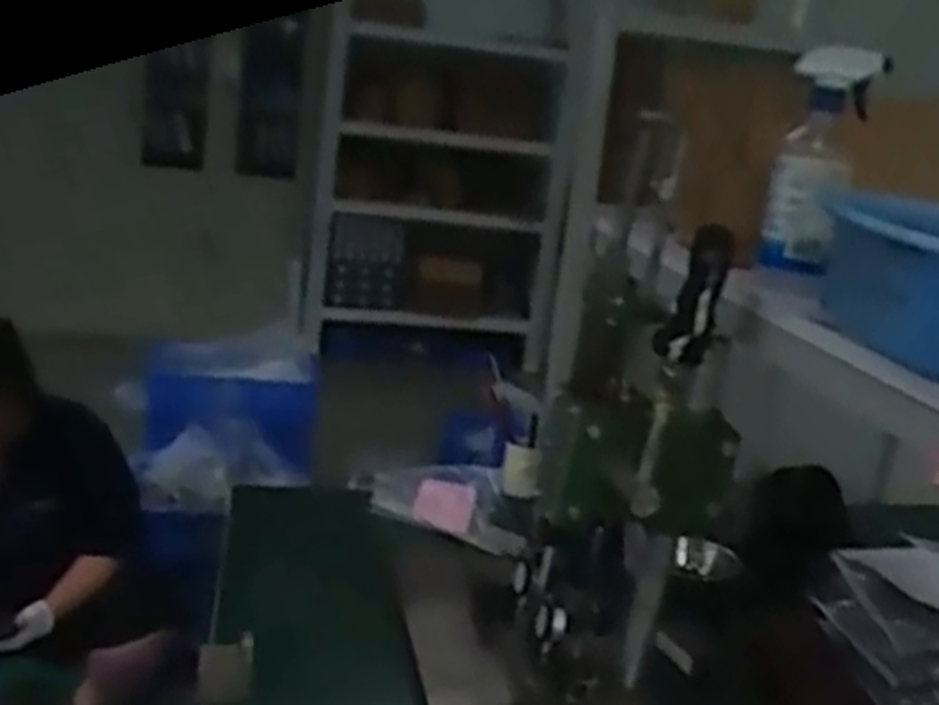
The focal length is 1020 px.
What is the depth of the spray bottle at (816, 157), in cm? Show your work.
Edge pixels: (850, 45), (774, 268)
Physical size: about 21.6 cm
Size in the image = sqrt((850 - 774)^2 + (268 - 45)^2) = 236 px
Depth = focal length * physical size / size in the image = 1020 * 21.6 / 236 = 93.4 cm
